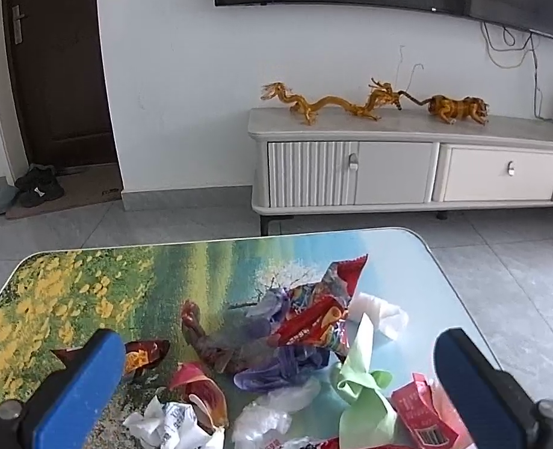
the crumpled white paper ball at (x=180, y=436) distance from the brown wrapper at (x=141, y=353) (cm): 9.2
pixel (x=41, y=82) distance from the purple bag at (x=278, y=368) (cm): 233.5
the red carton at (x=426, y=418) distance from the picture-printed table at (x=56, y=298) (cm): 42.5
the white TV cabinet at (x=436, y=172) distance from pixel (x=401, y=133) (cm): 21.0
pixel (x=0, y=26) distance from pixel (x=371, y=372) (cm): 256.4
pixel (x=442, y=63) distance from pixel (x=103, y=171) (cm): 185.7
